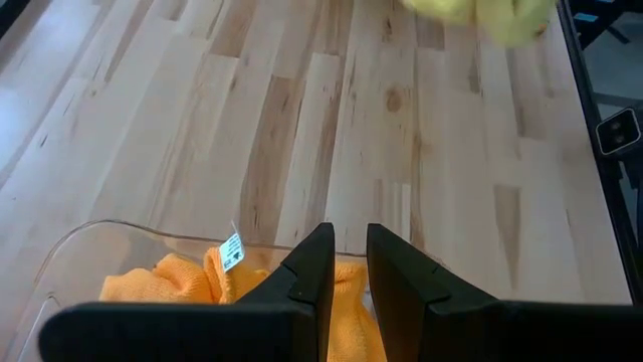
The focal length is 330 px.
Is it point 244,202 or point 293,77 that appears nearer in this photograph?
point 244,202

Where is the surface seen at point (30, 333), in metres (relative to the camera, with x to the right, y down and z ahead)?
(-0.240, 0.122, 0.265)

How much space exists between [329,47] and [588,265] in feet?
1.269

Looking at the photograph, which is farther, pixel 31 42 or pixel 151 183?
pixel 31 42

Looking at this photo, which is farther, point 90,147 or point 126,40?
point 126,40

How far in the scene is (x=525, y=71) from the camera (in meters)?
0.440

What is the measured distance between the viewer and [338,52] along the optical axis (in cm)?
42.3

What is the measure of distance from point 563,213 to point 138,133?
0.473 meters

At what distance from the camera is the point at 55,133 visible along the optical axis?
0.339m

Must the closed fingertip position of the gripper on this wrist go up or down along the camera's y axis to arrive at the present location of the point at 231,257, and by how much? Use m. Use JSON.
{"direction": "down", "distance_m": 0.028}

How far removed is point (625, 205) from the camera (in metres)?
0.359

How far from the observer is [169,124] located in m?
0.357

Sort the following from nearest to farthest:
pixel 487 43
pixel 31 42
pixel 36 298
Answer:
pixel 36 298
pixel 31 42
pixel 487 43

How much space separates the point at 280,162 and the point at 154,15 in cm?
27.1

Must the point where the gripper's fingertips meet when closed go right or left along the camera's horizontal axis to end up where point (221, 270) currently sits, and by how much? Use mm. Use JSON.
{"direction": "left", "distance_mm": 76}

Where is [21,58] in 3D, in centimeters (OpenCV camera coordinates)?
(-34.9, -14.4, 37.2)

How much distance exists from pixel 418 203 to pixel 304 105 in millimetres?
172

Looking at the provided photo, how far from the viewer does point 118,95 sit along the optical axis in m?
0.365

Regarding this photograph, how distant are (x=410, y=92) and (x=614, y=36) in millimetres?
2105

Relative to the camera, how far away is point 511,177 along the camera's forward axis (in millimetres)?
370

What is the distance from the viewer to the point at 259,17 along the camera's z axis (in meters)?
0.436

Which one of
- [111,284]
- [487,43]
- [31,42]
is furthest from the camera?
[487,43]

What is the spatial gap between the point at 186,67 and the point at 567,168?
47.0cm

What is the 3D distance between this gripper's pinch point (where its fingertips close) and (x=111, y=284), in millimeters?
207

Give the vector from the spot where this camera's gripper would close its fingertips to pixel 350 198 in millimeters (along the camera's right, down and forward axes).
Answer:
(17, -4, 231)

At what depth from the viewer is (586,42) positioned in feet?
2.336

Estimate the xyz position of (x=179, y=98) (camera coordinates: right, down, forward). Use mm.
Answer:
(-166, -98, 371)
